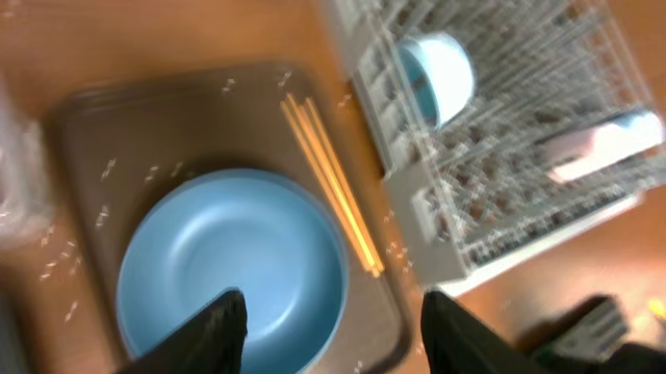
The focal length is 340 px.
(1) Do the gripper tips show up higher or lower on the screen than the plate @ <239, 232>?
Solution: Lower.
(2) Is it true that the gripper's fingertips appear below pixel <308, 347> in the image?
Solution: No.
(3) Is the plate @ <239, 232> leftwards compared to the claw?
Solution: Yes.
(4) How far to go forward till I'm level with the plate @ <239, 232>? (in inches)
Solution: 9.6 inches.
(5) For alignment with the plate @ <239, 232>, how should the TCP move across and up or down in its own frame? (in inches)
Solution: Left: 4.2 inches and down: 5.4 inches.
